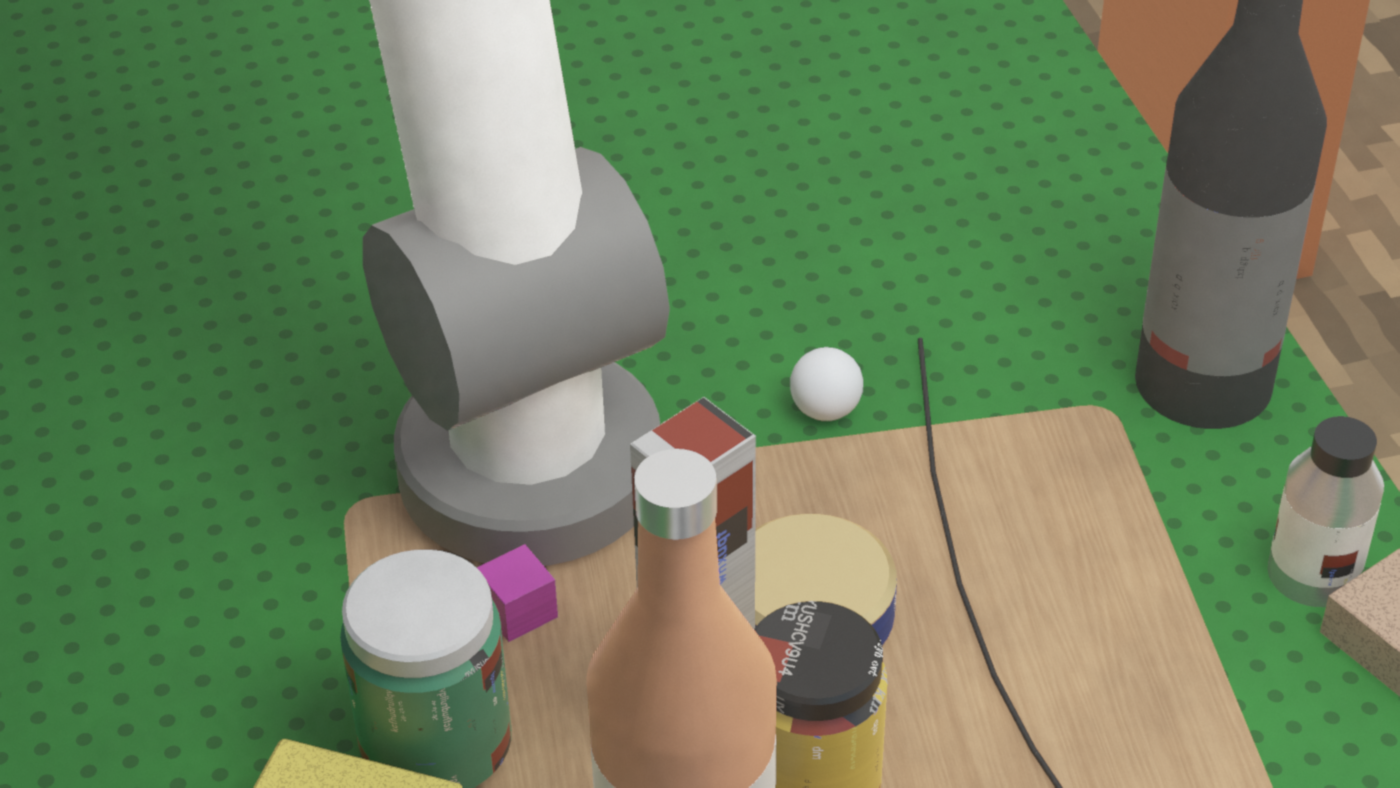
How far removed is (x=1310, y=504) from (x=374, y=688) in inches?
18.25

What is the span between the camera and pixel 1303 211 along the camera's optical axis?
49.75 inches

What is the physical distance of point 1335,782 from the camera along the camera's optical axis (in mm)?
1180

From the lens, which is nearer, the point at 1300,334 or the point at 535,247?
the point at 535,247

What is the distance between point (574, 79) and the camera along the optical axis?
159.0 cm

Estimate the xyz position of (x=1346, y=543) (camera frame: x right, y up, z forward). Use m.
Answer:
(0.320, -0.074, 1.227)

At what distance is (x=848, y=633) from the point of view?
108.9cm

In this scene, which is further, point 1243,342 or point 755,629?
point 1243,342

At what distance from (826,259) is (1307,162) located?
32.1 cm

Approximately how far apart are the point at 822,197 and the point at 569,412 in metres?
0.309

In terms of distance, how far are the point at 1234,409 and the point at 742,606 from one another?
34.2cm

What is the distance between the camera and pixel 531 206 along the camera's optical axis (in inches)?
46.31

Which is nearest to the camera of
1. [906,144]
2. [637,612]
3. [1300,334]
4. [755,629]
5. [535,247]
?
[637,612]

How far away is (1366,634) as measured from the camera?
3.989ft

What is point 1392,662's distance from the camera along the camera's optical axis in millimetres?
1209

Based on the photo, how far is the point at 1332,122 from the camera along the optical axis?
2.474 meters

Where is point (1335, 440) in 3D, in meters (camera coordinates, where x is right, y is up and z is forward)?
(0.310, -0.023, 1.207)
